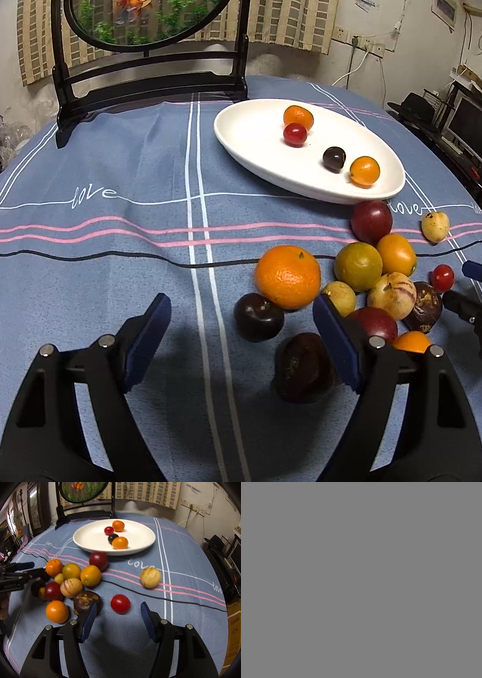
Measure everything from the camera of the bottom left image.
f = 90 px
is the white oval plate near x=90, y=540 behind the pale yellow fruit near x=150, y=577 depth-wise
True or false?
true
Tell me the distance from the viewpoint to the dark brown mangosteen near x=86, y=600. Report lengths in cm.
Somewhere near 12.8 cm.
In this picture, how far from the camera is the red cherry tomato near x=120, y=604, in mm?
The red cherry tomato near x=120, y=604 sits about 127 mm away.
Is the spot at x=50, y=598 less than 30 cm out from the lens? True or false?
true
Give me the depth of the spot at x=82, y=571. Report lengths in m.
Depth: 0.153 m.
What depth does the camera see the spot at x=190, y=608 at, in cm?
13.3 cm from the camera.
